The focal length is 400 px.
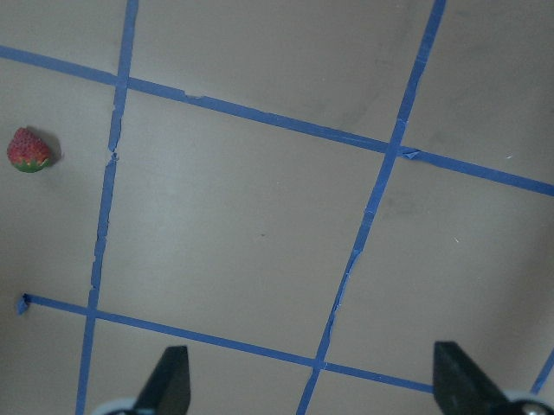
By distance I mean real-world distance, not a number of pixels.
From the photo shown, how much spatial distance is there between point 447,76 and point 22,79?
36.2cm

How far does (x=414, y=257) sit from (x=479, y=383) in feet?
0.920

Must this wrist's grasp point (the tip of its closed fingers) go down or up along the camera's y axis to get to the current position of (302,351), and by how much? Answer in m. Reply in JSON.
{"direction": "down", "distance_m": 0.092}

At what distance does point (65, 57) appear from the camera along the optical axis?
33.9 centimetres

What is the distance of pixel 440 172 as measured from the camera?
1.182 feet

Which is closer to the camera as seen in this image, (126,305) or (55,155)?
(55,155)

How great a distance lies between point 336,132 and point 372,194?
0.067m

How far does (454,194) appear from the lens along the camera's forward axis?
0.366 m

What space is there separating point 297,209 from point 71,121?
0.216 meters

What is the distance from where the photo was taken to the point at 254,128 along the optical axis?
1.158ft

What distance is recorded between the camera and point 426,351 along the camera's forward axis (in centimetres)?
41.8

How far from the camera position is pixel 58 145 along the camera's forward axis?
1.187 ft

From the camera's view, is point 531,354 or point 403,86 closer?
point 403,86

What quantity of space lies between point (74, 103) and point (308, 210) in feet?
0.746

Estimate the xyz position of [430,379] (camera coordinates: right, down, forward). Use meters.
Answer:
(0.163, 0.183, 0.429)

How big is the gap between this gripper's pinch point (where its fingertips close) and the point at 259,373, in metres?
0.299

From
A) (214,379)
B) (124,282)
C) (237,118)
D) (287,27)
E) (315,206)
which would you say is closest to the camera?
(287,27)

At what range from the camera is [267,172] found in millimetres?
364

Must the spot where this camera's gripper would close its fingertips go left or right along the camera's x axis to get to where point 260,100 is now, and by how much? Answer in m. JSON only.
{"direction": "left", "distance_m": 0.027}

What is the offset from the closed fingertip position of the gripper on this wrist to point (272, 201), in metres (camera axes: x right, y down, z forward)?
(-0.018, -0.064, 0.212)

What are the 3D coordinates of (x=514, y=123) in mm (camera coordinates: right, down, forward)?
(204, -74, 346)

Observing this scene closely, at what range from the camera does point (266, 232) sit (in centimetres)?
38.2

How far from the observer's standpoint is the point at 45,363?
17.14 inches

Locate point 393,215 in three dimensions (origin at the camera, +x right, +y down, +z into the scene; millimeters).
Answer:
(107, 6, 373)

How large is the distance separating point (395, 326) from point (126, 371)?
29.0cm

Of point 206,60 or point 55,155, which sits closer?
point 206,60

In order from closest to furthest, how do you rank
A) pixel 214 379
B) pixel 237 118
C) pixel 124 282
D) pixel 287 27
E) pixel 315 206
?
pixel 287 27, pixel 237 118, pixel 315 206, pixel 124 282, pixel 214 379
